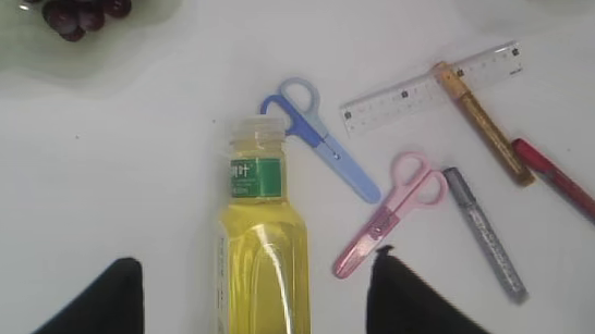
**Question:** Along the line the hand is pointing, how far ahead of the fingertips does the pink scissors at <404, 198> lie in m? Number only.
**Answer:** 0.298

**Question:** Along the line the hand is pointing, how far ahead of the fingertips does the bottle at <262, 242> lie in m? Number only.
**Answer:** 0.215

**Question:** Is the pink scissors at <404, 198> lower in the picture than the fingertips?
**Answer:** no

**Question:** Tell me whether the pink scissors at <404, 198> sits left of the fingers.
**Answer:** no

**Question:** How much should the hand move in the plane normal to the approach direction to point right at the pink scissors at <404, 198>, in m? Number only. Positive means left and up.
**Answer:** -0.125, -0.119

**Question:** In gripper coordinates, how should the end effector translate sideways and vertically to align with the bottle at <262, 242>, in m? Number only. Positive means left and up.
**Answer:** -0.007, -0.112

